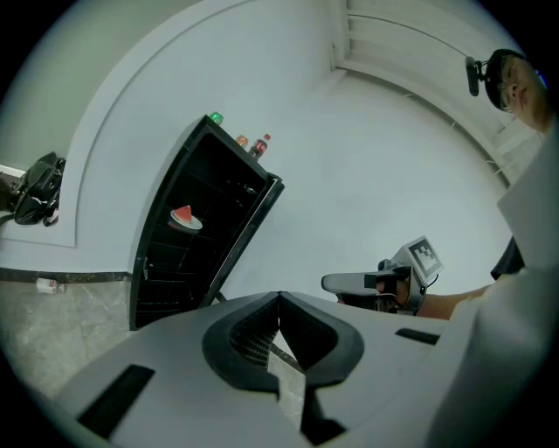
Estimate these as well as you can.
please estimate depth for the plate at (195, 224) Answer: 574 millimeters
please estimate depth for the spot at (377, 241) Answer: 735 millimeters
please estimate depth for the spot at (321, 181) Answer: 878 millimeters
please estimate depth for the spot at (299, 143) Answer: 937 millimeters
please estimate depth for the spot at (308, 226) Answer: 892 millimeters
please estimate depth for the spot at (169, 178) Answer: 311 millimeters
